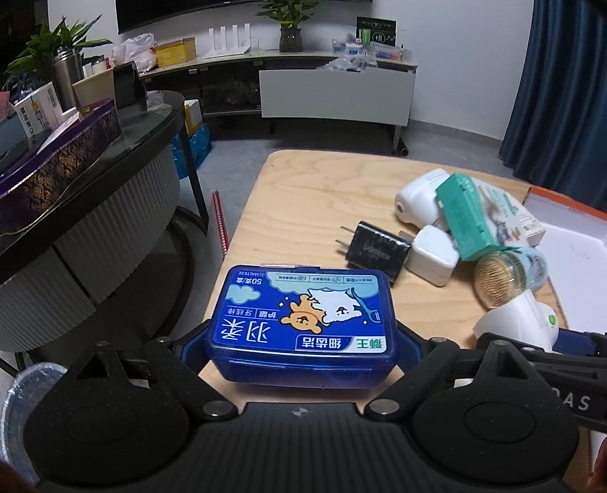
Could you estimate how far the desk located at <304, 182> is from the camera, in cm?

Estimated at 33.0 cm.

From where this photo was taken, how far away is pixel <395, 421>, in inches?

2.2 in from the camera.

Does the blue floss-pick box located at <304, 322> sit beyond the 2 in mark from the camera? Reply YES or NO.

YES

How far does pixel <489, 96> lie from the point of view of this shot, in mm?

Estimated at 1189 mm.

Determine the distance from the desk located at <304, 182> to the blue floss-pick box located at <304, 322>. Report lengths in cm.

Estimated: 24.0 cm.

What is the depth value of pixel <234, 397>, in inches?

About 6.3 in from the camera.

